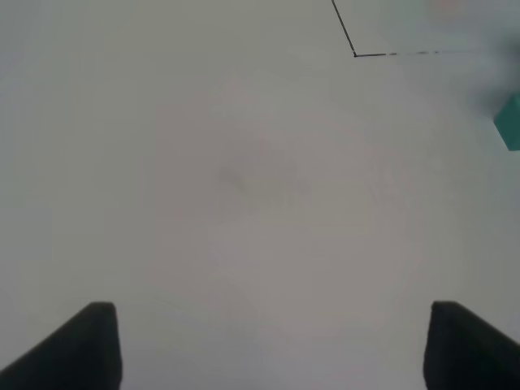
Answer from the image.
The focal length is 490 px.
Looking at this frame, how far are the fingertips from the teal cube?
roughly 42.1 centimetres
